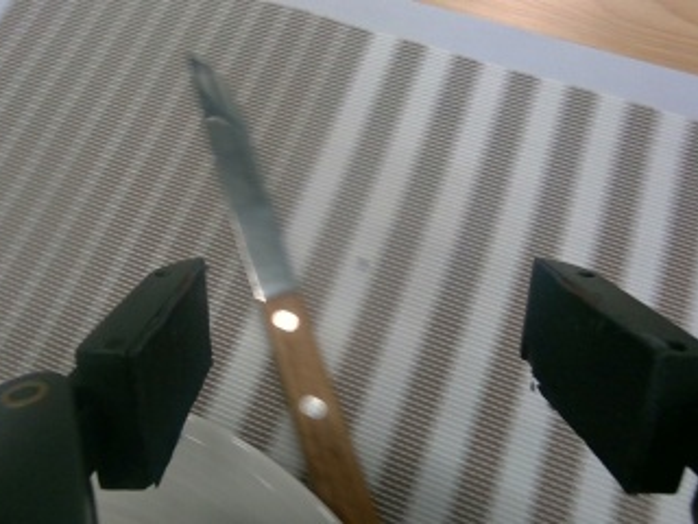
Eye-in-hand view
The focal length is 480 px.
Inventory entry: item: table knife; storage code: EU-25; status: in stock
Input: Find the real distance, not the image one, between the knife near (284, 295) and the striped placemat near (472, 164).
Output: About 8.3 centimeters.
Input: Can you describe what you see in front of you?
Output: I see a knife with a grey blade and a brown riveted handle lying on a striped brown and white mat. Part of a pale, round-edged dish shows at the bottom left, and a strip of light wood is visible at the top right. My two dark gripper fingers come in from the left and right sides.
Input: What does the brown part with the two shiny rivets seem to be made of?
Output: It seems to be made of wood.
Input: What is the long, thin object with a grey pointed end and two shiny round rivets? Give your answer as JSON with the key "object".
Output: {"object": "knife"}
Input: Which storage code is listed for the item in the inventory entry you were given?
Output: The storage code listed is EU-25.
